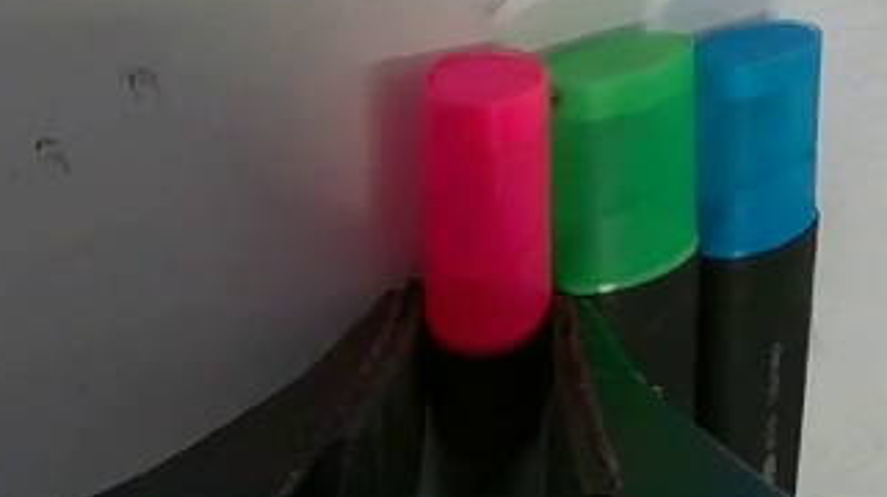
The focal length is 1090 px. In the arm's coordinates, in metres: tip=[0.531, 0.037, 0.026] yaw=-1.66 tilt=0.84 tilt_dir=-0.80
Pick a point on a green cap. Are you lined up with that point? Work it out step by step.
Green cap: pixel (625, 86)
Going straight down, the gripper lands at: (489, 320)
Gap right in the image ≈ 0.017 m
Gap up in the image ≈ 0.032 m
Image right, in the arm's axes = (cos(yaw), sin(yaw)) = (cos(-1.66), sin(-1.66)) = (-0.089, -0.996)
Image up, in the arm's axes = (-sin(yaw), cos(yaw)) = (0.996, -0.089)
Move = gap right × image right + gap up × image up = 0.017 × (-0.089, -0.996) + 0.032 × (0.996, -0.089) = (0.030, -0.020) m
Goal = tip + move = (0.531, 0.037) + (0.030, -0.020) = (0.561, 0.017) m
Distance to move = √(0.030² + (-0.020)²) = 0.036 m
Lined up (within 0.02 m)? 0.036 ≥ 0.02, so no
